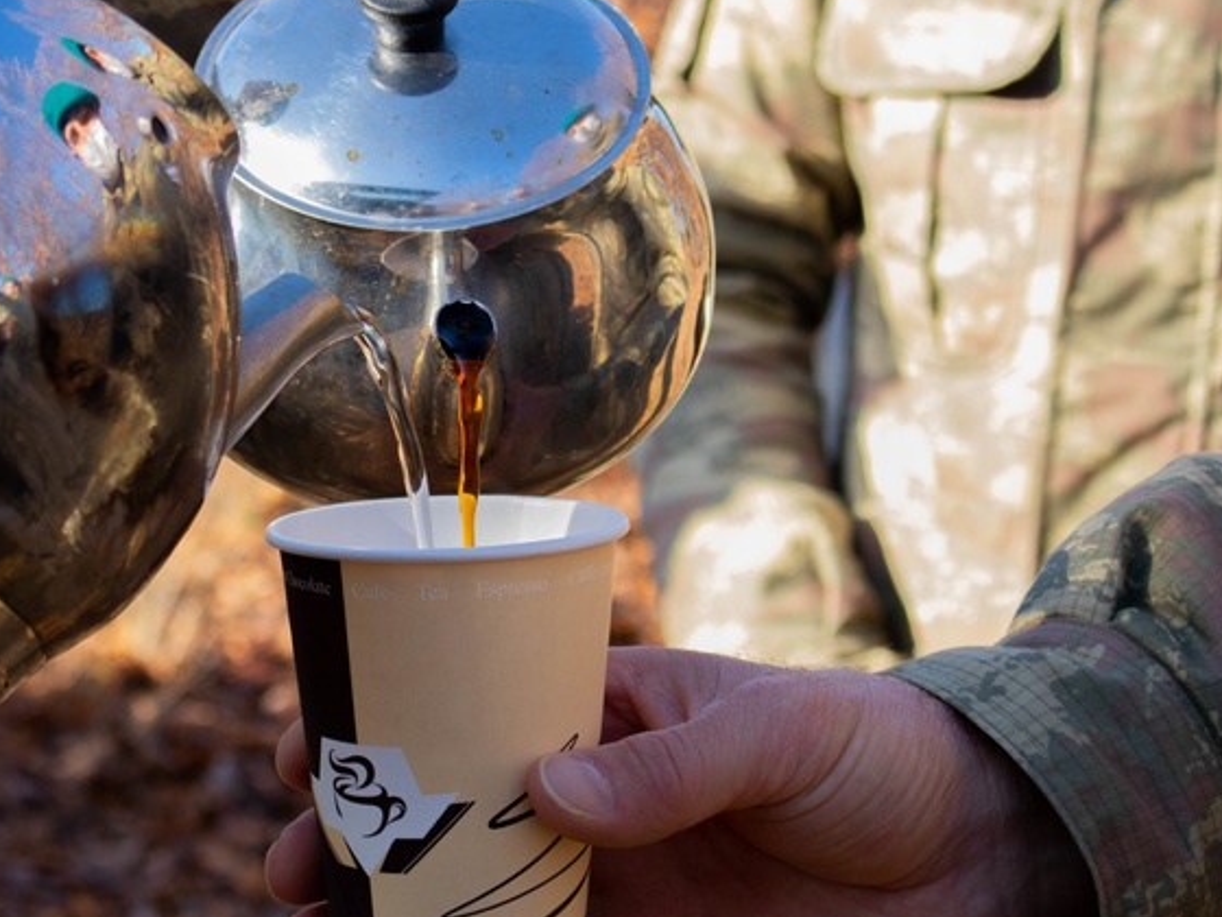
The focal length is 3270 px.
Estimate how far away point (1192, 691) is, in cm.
81.4
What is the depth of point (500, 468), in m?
0.80
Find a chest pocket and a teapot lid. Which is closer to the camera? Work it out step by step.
Chest pocket: at (950, 151), depth ≈ 120.8 cm
Teapot lid: at (424, 84), depth ≈ 76.1 cm
Comparison: 76.1 < 120.8
Closer to the camera: teapot lid
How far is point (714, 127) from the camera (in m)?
1.26
